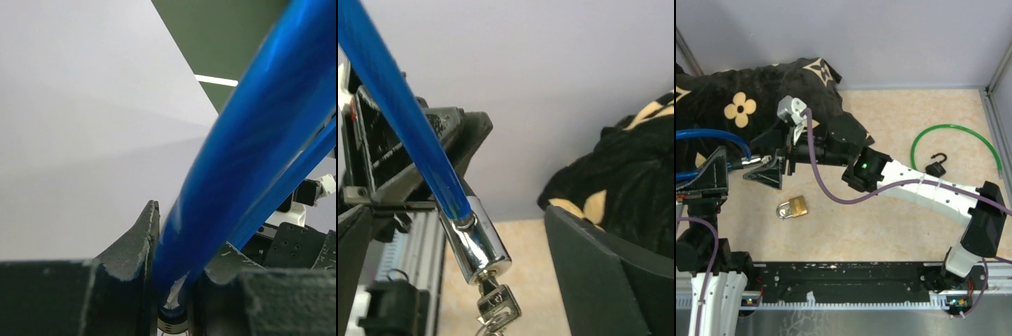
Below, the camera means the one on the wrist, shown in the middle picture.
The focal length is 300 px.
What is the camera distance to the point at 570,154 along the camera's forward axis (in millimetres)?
657

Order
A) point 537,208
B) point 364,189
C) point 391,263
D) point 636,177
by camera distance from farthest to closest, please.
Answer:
point 537,208, point 391,263, point 636,177, point 364,189

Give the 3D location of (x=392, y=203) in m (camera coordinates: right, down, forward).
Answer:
(-0.078, 0.025, 0.201)

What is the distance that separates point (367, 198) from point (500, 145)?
0.446 metres

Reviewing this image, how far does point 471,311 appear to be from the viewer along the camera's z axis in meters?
0.526

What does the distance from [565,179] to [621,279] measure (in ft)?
1.700

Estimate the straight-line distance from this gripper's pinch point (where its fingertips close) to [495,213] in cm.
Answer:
56.7

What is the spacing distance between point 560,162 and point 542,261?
0.686ft

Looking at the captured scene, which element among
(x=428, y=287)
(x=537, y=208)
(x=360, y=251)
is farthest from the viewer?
(x=537, y=208)

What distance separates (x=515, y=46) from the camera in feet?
1.678

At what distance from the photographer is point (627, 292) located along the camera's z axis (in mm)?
82

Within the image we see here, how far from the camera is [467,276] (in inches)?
5.70

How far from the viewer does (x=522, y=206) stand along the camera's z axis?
70.1 centimetres

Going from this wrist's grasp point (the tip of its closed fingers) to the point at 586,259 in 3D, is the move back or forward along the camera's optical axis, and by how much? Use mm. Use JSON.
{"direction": "back", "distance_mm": 40}

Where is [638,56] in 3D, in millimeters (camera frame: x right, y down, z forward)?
(223, -188, 543)

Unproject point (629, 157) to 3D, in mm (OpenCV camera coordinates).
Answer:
(192, -17, 502)

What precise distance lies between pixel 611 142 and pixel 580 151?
12.1 cm

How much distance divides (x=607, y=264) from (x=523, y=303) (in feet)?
1.609

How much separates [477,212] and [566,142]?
50.5cm

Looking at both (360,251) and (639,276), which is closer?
(639,276)

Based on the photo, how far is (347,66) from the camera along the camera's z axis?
252 mm

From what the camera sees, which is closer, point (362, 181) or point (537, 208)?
point (362, 181)

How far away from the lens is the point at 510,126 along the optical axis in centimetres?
60.3

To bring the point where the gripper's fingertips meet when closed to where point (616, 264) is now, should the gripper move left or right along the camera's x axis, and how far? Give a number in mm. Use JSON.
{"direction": "right", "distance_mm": 53}

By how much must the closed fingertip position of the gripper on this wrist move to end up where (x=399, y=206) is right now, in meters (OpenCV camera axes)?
(-0.054, 0.006, 0.063)

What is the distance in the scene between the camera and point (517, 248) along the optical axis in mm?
627

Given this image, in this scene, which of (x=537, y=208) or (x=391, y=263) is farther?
(x=537, y=208)
